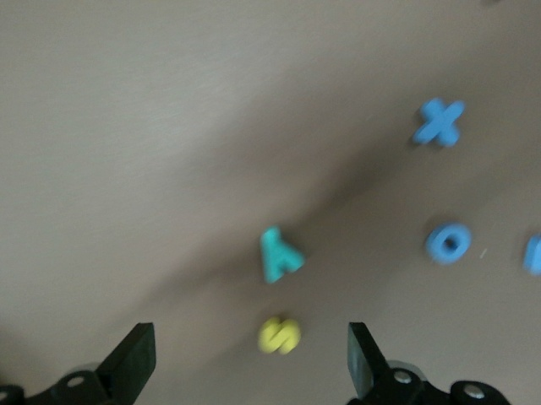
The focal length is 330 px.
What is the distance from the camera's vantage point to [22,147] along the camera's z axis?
0.624 feet

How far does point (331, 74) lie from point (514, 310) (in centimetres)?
21.3

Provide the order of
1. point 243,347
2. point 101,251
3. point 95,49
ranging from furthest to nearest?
point 243,347 > point 101,251 > point 95,49

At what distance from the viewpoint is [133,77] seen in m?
0.185

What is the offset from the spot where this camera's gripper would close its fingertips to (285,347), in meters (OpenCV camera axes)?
(0.019, 0.036, 0.062)

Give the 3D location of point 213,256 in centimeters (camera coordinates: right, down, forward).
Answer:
(-3.9, 3.2, 21.3)

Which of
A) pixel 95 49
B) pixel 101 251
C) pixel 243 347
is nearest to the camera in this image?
pixel 95 49

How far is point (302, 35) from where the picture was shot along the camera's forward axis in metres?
0.185

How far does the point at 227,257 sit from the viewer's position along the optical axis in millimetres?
214

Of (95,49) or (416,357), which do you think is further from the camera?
(416,357)

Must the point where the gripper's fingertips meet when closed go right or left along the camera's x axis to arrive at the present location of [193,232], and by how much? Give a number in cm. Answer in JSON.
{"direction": "left", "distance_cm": 4.1}

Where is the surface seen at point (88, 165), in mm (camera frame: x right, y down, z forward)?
(-111, -24, 195)

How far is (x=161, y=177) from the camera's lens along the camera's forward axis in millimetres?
199

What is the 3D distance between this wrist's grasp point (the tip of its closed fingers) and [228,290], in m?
0.059

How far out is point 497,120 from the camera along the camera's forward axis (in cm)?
20.2

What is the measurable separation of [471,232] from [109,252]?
0.239 meters

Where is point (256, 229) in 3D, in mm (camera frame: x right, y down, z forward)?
(-11, 15, 211)

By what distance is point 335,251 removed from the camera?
217 mm

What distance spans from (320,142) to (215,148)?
0.064 metres

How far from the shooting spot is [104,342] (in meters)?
0.224

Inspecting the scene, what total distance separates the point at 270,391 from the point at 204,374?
50 mm

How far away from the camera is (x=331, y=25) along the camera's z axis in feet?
0.605

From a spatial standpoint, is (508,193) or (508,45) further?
(508,193)

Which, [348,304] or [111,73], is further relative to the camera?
[348,304]

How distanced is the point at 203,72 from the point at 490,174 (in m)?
0.191

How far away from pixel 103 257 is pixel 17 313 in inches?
2.81

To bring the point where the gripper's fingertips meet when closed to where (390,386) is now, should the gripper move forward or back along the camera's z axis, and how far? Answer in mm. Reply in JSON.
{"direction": "back", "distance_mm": 65}
